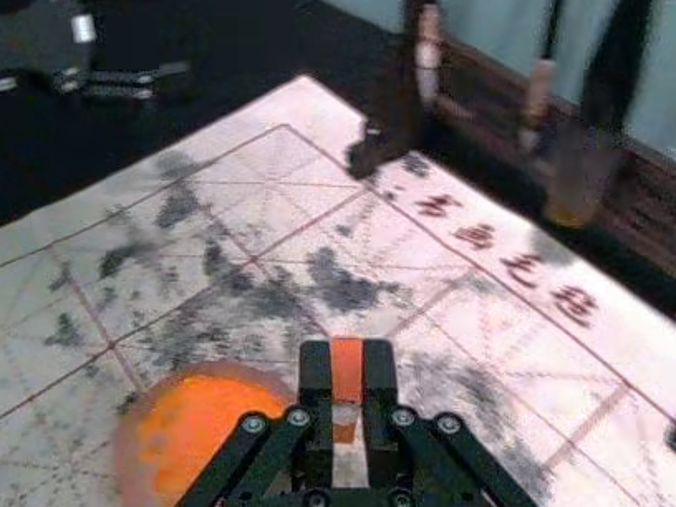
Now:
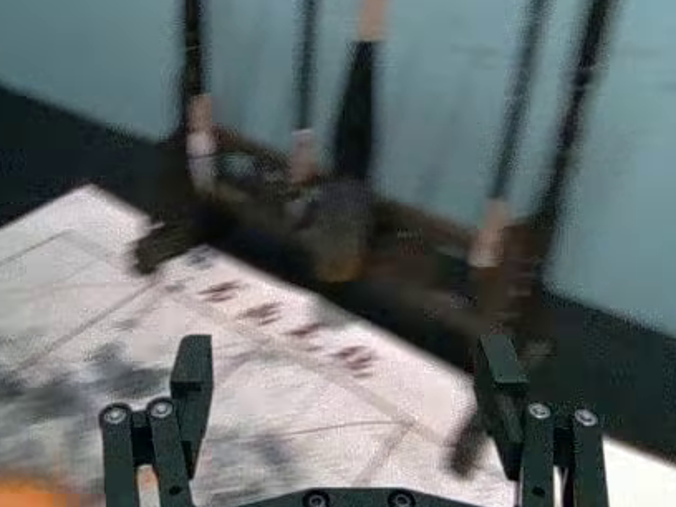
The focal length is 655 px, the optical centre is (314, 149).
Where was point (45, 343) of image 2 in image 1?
[269, 240]
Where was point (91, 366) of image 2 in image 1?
[310, 270]
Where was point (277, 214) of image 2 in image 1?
[502, 137]
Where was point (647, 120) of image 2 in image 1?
out of view
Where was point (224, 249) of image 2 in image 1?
[439, 159]
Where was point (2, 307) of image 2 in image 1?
[231, 197]
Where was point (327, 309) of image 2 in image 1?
[548, 242]
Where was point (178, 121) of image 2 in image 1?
[404, 28]
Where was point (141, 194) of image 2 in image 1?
[358, 92]
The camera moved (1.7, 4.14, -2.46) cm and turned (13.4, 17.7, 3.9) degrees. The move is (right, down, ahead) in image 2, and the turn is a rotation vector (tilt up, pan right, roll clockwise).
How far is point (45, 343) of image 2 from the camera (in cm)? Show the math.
In image 1: (269, 240)
Lens distortion: small
Corrected for the turn = (269, 240) rotated by (-13.4, -17.7, -3.9) degrees = (56, 430)
Parallax in y = 430 − 343 = 87 px
Pixels from centre = 430 − 149 = 281 px
Depth = (focal length × move down − pixels from centre × move ahead) ÷ parallax = (655 × 4.14 − 281 × (-2.46)) ÷ 87 = (2711.7 − (-691.26)) ÷ 87 = 3402.96 ÷ 87 = 39.1 cm
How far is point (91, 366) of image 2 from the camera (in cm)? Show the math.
In image 1: (310, 270)
Lens distortion: small
Corrected for the turn = (310, 270) rotated by (-13.4, -17.7, -3.9) degrees = (106, 459)
Parallax in y = 459 − 366 = 93 px
Pixels from centre = 459 − 149 = 310 px
Depth = (focal length × move down − pixels from centre × move ahead) ÷ parallax = (655 × 4.14 − 310 × (-2.46)) ÷ 93 = (2711.7 − (-762.6)) ÷ 93 = 3474.3 ÷ 93 = 37.4 cm
